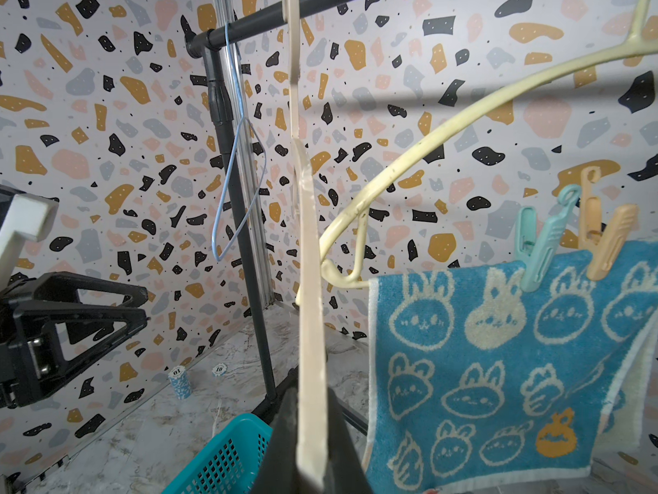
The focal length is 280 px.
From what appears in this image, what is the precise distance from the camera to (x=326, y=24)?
1.917ft

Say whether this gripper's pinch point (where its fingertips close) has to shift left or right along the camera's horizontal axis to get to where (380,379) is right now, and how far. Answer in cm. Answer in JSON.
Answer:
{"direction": "right", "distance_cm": 4.6}

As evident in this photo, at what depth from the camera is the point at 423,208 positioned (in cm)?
60.5

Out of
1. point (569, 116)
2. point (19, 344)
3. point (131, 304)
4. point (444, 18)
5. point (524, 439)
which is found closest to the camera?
point (19, 344)

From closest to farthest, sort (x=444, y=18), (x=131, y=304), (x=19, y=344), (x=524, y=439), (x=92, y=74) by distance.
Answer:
(x=19, y=344)
(x=131, y=304)
(x=524, y=439)
(x=444, y=18)
(x=92, y=74)

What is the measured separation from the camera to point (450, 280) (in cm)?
21.0

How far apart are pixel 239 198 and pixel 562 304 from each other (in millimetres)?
404

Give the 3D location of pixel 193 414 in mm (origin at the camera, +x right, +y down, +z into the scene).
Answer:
(-322, 370, 635)

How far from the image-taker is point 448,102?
0.513 meters

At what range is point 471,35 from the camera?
466mm

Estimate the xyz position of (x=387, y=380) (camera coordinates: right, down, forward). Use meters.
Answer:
(0.046, 0.099, 0.226)

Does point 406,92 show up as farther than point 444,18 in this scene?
Yes

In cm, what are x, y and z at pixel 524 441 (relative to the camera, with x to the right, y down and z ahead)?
(18.7, 17.4, 28.2)

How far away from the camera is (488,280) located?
0.215 metres

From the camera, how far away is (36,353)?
0.609 feet

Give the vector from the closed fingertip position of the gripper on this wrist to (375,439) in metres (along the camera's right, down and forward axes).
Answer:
(0.045, 0.102, 0.144)

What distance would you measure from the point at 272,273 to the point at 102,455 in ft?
2.007

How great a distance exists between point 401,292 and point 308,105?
599 millimetres

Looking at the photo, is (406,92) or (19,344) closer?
(19,344)

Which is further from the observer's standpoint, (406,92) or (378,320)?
(406,92)

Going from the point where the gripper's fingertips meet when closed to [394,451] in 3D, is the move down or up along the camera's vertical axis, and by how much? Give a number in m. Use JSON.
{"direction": "down", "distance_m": 0.116}

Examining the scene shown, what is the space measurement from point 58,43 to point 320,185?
0.588m

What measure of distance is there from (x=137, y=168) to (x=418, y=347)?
71.1cm

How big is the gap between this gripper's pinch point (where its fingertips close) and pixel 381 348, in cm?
13.0

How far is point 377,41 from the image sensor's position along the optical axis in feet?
1.782

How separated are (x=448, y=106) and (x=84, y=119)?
0.721 m

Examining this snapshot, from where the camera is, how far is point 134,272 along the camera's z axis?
2.177 feet
